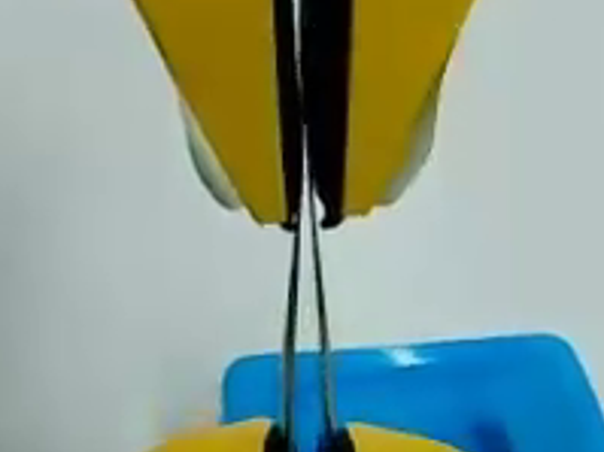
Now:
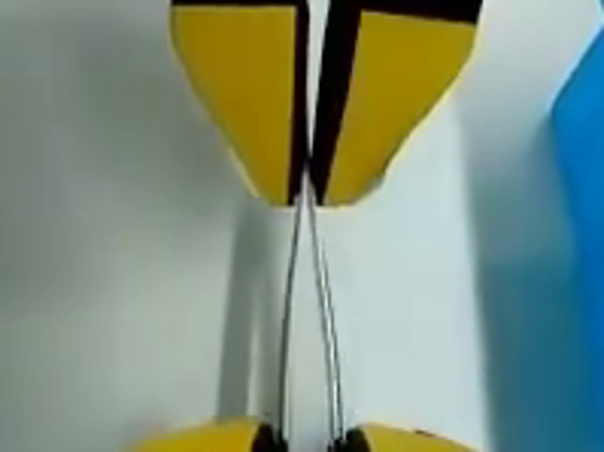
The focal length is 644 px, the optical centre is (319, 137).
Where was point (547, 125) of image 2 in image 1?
out of view
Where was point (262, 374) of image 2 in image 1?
out of view
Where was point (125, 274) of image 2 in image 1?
out of view
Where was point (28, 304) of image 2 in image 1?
out of view
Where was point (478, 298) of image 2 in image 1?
out of view
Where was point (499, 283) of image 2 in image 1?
out of view
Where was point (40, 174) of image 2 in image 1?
out of view
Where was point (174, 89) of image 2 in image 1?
out of view
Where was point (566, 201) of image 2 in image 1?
out of view
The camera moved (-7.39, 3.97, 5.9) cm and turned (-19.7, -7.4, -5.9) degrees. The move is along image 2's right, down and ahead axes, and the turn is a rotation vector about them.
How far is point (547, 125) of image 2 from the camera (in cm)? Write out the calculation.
In image 1: out of view, so can't triangulate
Depth by eye: about 17.8 cm
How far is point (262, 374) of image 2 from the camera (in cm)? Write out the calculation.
In image 1: out of view, so can't triangulate
Depth by eye: about 13.1 cm
